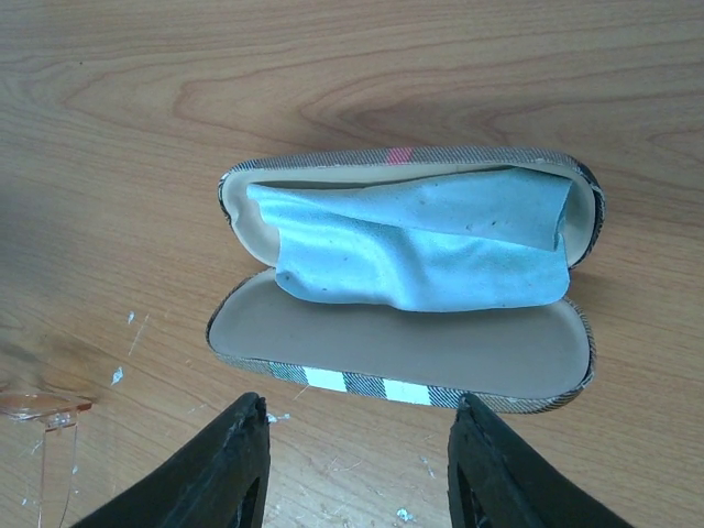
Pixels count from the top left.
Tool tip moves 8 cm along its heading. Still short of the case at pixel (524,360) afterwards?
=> no
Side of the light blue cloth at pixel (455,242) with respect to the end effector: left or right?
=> right
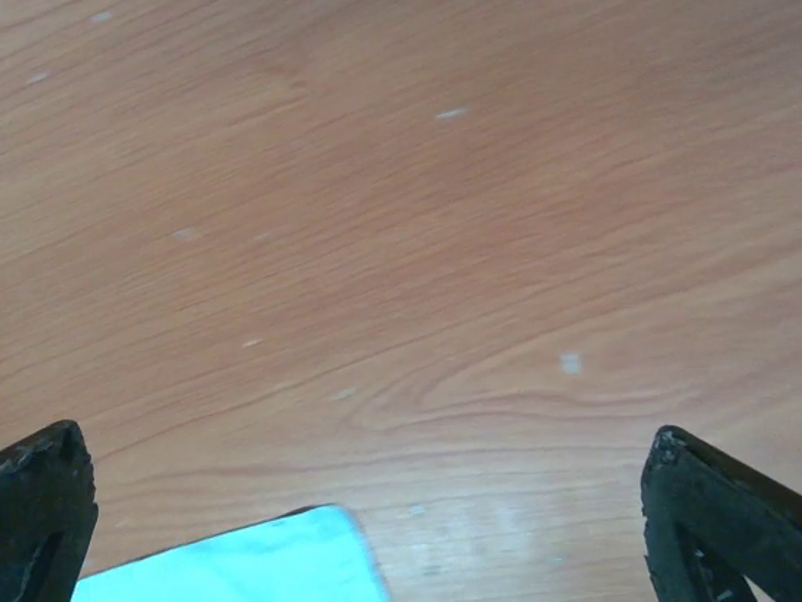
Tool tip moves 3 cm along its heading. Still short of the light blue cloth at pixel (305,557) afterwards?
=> yes
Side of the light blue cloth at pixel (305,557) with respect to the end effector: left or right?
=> left
